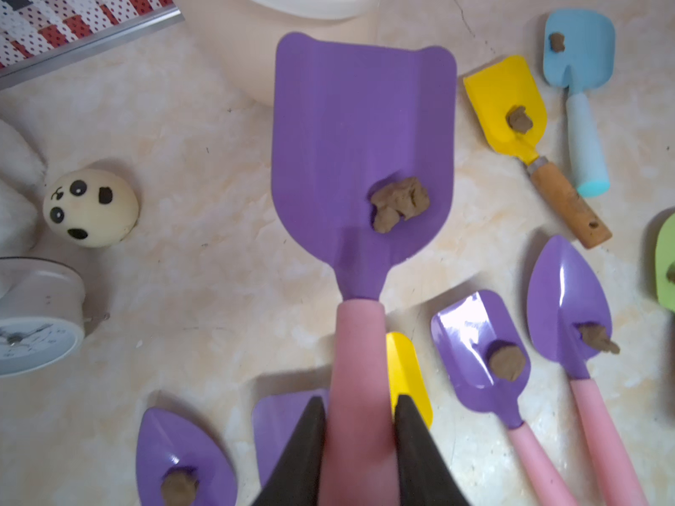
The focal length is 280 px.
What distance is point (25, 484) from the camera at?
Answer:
I'd say 10.3in.
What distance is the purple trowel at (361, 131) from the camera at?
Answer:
I'd say 4.6in.
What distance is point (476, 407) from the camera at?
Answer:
I'd say 9.0in.
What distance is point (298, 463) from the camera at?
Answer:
I'd say 2.7in.
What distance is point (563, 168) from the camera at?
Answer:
I'd say 10.5in.
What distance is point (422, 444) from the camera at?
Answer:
I'd say 2.8in.
